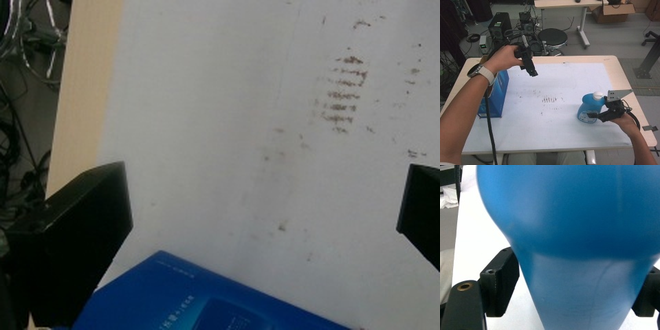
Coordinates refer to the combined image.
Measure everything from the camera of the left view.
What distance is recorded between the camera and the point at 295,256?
12.26 inches

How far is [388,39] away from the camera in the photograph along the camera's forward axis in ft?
0.865

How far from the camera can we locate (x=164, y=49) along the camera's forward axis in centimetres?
33.9

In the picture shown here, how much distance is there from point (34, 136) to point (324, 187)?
1380 mm

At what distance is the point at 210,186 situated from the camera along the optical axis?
33.6cm

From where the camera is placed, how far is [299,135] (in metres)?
0.298

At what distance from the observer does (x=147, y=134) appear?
357 millimetres

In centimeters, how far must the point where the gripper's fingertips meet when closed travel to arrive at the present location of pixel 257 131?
20.5

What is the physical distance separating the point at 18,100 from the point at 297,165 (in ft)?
4.704

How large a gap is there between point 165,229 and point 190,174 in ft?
0.248

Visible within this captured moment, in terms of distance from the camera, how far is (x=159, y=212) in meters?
0.362

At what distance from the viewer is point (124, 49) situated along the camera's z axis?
357 mm

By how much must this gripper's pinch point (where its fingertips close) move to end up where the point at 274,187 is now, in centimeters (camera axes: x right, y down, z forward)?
(4.2, 1.6, 19.9)

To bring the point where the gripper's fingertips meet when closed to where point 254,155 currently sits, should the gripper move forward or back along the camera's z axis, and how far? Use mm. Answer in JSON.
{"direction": "forward", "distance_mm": 202}

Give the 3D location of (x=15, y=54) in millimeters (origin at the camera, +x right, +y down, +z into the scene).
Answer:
(-860, -467, 1293)

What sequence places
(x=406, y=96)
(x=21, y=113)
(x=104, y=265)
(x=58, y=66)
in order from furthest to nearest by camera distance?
(x=21, y=113) → (x=58, y=66) → (x=406, y=96) → (x=104, y=265)

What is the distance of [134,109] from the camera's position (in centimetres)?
36.0

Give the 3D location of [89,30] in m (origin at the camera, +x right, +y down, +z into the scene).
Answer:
(-0.159, -0.165, 0.372)

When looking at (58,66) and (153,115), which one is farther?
(58,66)

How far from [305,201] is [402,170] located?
9.4 centimetres

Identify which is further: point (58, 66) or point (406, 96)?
point (58, 66)

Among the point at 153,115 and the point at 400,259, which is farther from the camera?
the point at 153,115

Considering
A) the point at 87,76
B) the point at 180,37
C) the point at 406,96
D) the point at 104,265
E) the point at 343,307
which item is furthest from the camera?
the point at 87,76

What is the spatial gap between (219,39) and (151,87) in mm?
95

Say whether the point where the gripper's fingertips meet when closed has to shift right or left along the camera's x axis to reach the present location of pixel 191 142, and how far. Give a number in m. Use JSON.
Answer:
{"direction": "left", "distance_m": 0.046}

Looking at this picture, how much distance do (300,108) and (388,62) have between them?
0.088m

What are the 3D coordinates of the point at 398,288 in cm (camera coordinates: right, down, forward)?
(17.3, 12.0, 28.1)
